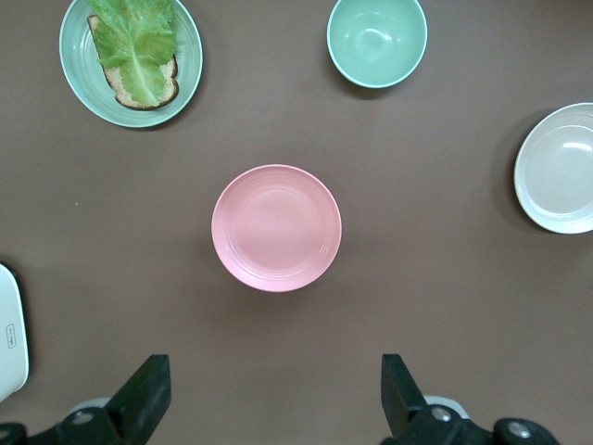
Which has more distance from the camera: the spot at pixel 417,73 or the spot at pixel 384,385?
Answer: The spot at pixel 417,73
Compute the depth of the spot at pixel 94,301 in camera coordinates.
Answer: About 58.8 centimeters
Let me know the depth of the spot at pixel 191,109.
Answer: About 53.7 centimeters
